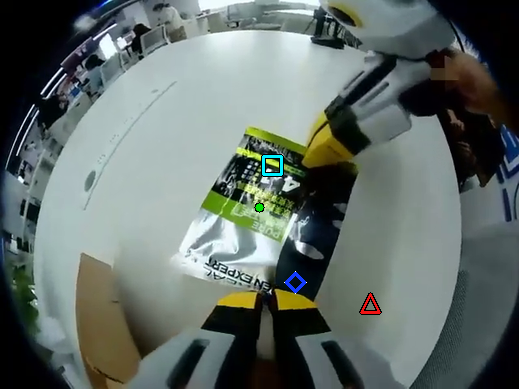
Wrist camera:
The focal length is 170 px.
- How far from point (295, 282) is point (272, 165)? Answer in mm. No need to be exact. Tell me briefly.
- I'd say 105 mm.
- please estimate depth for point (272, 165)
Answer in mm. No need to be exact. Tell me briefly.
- About 154 mm.
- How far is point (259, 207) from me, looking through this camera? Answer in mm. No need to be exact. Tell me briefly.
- It's roughly 142 mm from the lens.
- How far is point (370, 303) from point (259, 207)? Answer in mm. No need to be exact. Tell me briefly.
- ~134 mm
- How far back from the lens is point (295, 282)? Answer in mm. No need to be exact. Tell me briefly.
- Maybe 125 mm.
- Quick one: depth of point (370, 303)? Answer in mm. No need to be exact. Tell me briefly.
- The camera is 117 mm from point (370, 303).
